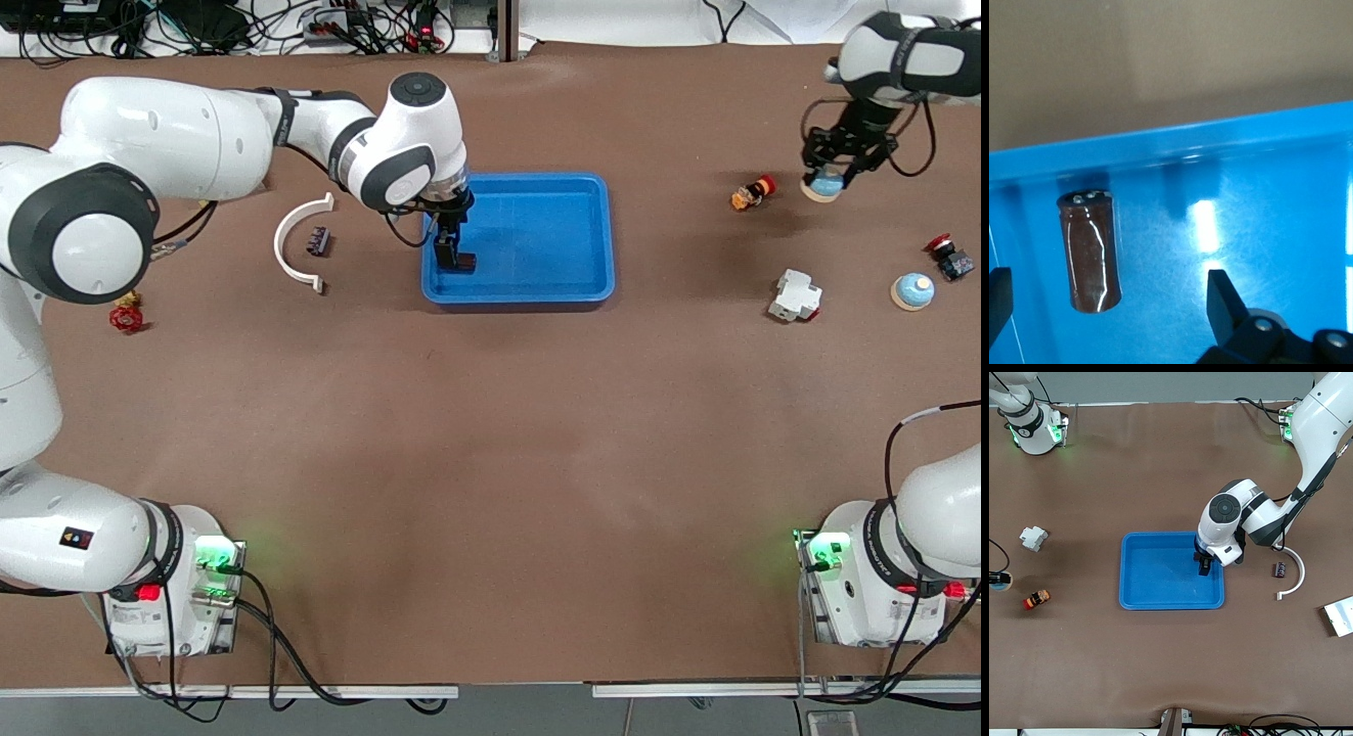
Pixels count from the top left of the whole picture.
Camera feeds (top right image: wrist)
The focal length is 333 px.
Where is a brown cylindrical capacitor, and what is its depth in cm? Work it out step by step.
Pixel: (1089, 249)
Endpoints: (1083, 191), (1101, 312)
Span in the image = √((1101 - 1083)² + (312 - 191)²) = 122 px
Real span ≈ 6.5 cm
Distance = focal length × real span / span in the image = 333 × 6.5 / 122 = 17.7 cm
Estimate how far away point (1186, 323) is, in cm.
20.7
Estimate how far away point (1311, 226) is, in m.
0.191
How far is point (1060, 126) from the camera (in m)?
0.185
